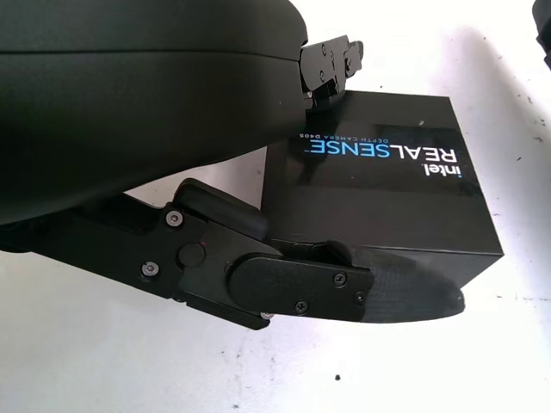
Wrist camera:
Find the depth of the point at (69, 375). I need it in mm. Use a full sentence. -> The distance from the camera to the point at (69, 375) is 140 millimetres.
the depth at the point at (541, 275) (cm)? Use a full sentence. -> Along the camera's viewing axis, the point at (541, 275) is 16.9 centimetres out.
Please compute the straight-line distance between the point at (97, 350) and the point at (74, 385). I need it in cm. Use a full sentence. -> The direct distance between the point at (97, 350) and the point at (74, 385) works out to 1.4 centimetres.
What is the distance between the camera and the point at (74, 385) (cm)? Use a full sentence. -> Looking through the camera, the point at (74, 385) is about 13.8 centimetres away.
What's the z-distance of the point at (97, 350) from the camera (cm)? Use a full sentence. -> The estimated depth of the point at (97, 350) from the camera is 14.5 centimetres.
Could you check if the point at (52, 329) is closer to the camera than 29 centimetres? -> yes
